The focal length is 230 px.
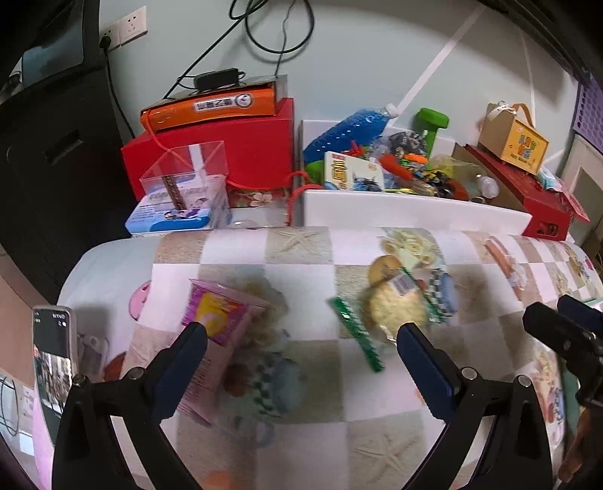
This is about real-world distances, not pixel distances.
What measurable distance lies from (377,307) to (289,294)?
0.072m

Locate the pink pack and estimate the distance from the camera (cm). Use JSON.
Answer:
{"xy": [219, 317], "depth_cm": 14.7}

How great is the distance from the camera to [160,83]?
1.114ft

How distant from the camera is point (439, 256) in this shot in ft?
0.703

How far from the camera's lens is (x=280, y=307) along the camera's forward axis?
186 mm

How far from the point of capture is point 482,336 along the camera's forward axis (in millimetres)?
166

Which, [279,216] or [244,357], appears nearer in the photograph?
[244,357]

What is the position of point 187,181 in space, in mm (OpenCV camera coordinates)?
(-134, -93, 242)

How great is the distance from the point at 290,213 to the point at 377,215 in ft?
0.335

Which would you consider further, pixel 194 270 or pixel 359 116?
pixel 359 116

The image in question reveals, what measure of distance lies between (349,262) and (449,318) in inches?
4.43

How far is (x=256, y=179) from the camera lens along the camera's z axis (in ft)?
1.124

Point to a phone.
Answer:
(53,369)

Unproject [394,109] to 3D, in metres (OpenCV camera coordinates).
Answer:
(0.181, -0.290, 0.352)

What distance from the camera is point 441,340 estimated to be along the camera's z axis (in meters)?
0.167

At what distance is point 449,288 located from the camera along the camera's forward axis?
19.5 centimetres

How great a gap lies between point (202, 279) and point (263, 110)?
0.250 metres

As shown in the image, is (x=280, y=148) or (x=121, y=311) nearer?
(x=121, y=311)

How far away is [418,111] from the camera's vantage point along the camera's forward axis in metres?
0.410
